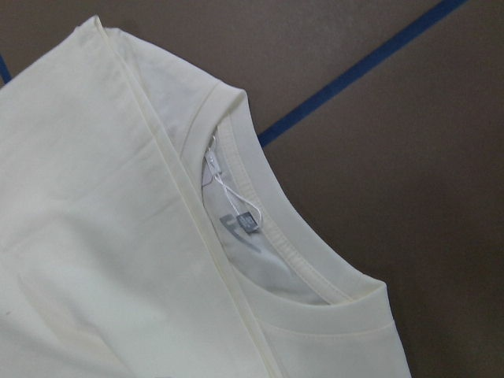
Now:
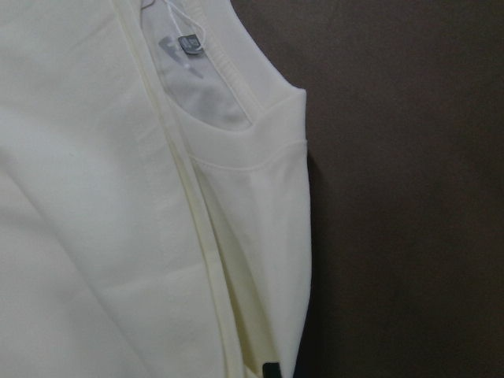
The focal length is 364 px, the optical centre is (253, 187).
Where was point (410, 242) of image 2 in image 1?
out of view
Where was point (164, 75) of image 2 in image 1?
[227, 247]
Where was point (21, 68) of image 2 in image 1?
[100, 237]
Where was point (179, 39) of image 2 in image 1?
[237, 218]
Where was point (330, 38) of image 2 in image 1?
[368, 219]
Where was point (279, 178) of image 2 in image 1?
[339, 341]
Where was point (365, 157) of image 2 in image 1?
[411, 324]
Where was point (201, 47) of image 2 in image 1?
[258, 226]
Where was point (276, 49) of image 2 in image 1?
[322, 228]
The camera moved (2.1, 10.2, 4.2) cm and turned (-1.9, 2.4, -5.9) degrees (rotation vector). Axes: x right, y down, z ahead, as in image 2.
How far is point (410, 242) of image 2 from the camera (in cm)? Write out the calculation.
Same point in image 1: out of view, so can't triangulate
Depth: about 17.9 cm
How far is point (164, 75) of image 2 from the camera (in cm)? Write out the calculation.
Same point in image 1: (227, 247)
Lens distortion: small
Corrected for the turn = (227, 247) rotated by (1.9, -2.4, 5.9) degrees = (206, 231)
Shift in y = 231 - 75 = 156 px
Pixels from centre = 231 - 187 = 44 px
Depth = (focal length * move down - pixels from centre * move ahead) / shift = (364 * 10.2 - 44 * 4.2) / 156 = (3712.8 - 184.8) / 156 = 3528 / 156 = 22.6 cm
